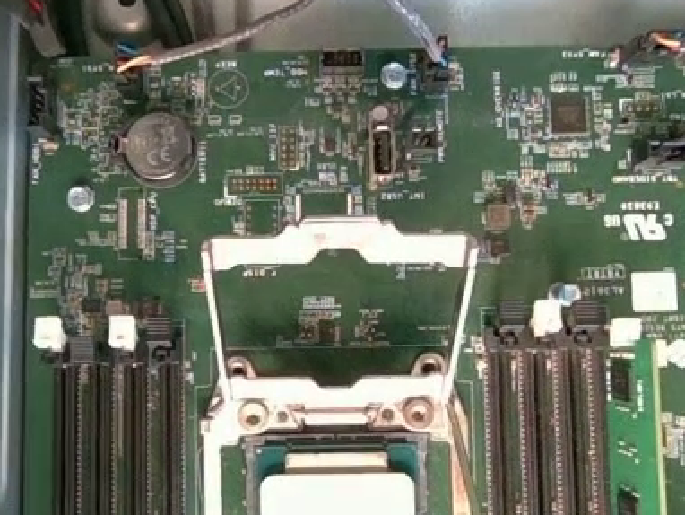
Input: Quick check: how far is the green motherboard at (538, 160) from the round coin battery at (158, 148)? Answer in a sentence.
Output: Between the green motherboard at (538, 160) and the round coin battery at (158, 148), the distance is 0.113 metres.
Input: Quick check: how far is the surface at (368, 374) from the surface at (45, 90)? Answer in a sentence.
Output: Between the surface at (368, 374) and the surface at (45, 90), the distance is 0.125 metres.
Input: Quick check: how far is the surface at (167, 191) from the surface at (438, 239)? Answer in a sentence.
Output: Between the surface at (167, 191) and the surface at (438, 239), the distance is 0.090 metres.
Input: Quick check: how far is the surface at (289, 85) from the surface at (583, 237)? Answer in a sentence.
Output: Between the surface at (289, 85) and the surface at (583, 237), the distance is 0.099 metres.
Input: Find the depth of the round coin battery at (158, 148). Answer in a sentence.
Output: The round coin battery at (158, 148) is at a depth of 0.205 metres.
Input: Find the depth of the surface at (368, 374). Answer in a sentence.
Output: The camera sees the surface at (368, 374) at a depth of 0.206 metres.
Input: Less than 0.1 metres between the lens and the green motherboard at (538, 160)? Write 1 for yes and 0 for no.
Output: 0
